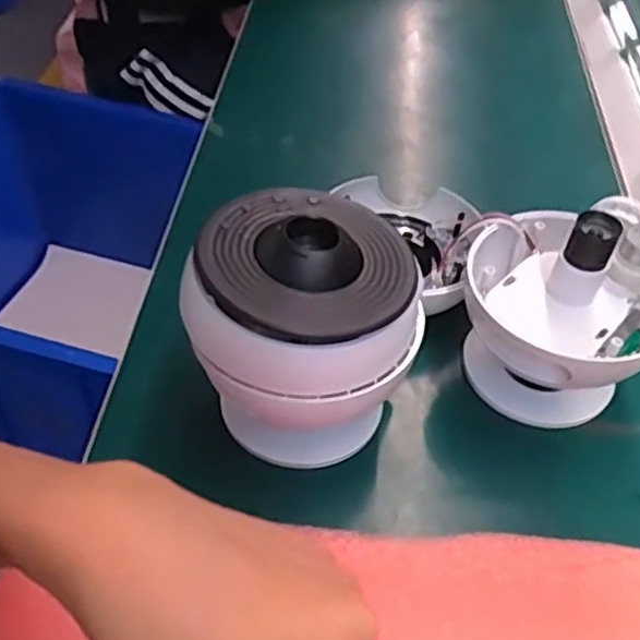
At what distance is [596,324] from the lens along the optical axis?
39.4 centimetres

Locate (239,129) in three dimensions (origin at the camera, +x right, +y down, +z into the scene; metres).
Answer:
(-0.068, -0.159, 0.630)

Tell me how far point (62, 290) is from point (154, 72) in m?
0.342

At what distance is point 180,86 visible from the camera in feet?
3.374

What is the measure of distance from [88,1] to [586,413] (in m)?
0.889

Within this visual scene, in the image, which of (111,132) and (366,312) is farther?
(111,132)

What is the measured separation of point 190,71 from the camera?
1.093m

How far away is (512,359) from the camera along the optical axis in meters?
0.395

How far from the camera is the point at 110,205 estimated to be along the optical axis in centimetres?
109.2

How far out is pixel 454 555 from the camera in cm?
34.8

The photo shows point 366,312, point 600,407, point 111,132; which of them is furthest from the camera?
point 111,132

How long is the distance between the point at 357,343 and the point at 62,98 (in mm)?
803

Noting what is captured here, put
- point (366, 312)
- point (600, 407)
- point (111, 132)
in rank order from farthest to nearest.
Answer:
point (111, 132) > point (600, 407) > point (366, 312)

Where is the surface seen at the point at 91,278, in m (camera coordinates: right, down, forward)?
(-0.347, -0.059, 1.108)

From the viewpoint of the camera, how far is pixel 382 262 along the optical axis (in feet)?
1.136

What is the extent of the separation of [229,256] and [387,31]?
528 mm

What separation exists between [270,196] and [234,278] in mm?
64

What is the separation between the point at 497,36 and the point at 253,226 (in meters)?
0.656

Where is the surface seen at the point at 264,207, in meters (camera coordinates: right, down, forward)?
(-0.027, -0.054, 0.364)

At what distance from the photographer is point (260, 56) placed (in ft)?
2.231

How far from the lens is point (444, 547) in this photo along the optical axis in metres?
0.351
